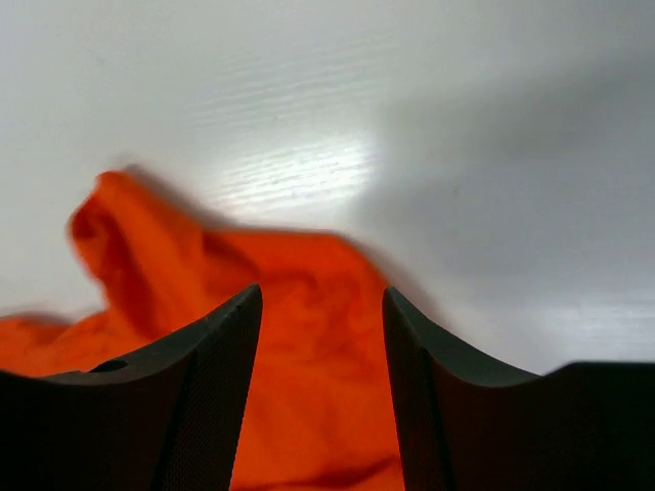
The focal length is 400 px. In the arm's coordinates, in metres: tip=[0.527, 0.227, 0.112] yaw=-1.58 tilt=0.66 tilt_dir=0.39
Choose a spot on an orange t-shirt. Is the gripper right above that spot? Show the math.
Orange t-shirt: at (306, 399)
Going straight down, the gripper lands at: (369, 238)
Offset right in the image ≈ -0.039 m
Offset up in the image ≈ -0.112 m
Image right, in the arm's axes = (cos(yaw), sin(yaw)) = (cos(-1.58), sin(-1.58)) = (-0.009, -1.000)
Image up, in the arm's axes = (-sin(yaw), cos(yaw)) = (1.000, -0.009)
Move = offset right · image right + offset up · image up = -0.039 · (-0.009, -1.000) + (-0.112) · (1.000, -0.009) = (-0.112, 0.040) m
Target = tip + move = (0.527, 0.227) + (-0.112, 0.040) = (0.415, 0.267) m
Length of the move = √((-0.112)² + 0.040²) = 0.119 m
Lined up (within 0.02 m)? 0.119 ≥ 0.02, so no
